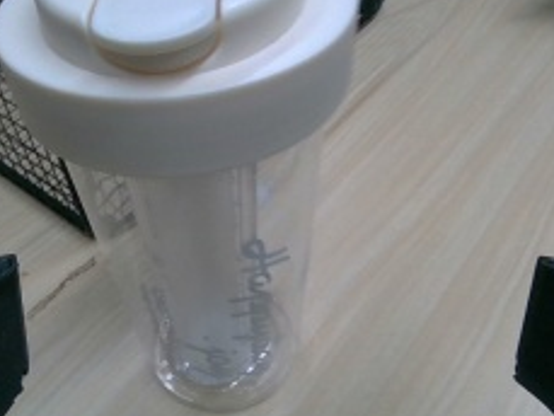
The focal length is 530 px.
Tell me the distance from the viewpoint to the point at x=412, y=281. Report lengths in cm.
26.8 centimeters.

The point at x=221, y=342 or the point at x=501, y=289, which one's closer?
The point at x=221, y=342.

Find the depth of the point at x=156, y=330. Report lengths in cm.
17.9 centimeters.

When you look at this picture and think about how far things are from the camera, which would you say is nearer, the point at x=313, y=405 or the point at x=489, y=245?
The point at x=313, y=405.

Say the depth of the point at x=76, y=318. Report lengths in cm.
25.0 centimeters.

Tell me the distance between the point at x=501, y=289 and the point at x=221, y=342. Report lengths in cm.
15.6 centimeters.

